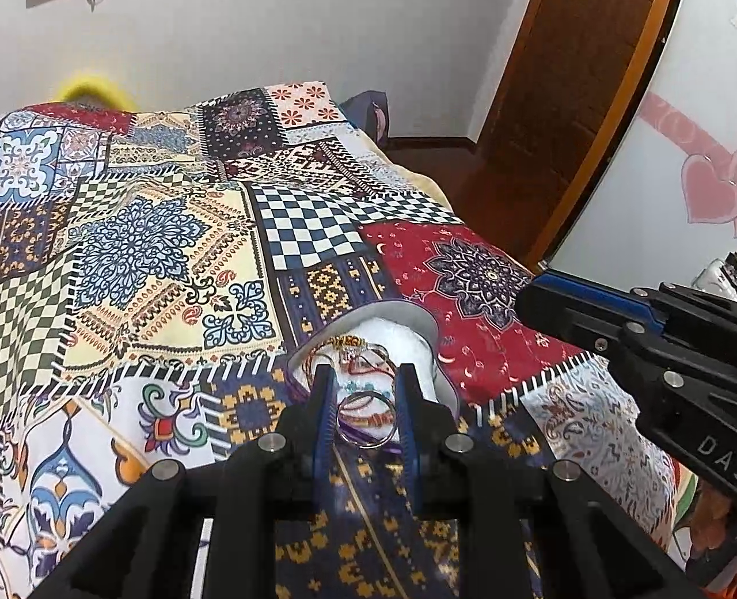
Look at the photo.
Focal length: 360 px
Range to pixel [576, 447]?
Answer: roughly 0.193 m
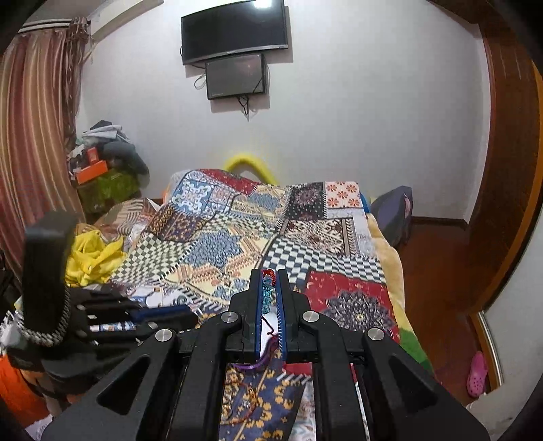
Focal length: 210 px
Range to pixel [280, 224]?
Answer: roughly 0.637 m
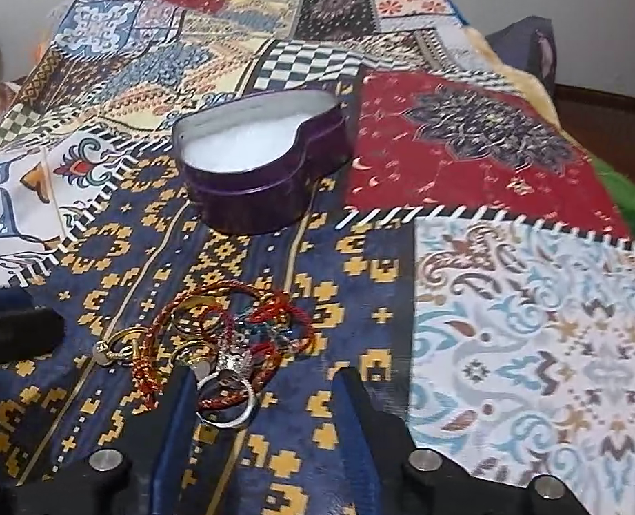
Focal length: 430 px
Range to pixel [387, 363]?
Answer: roughly 0.139 m
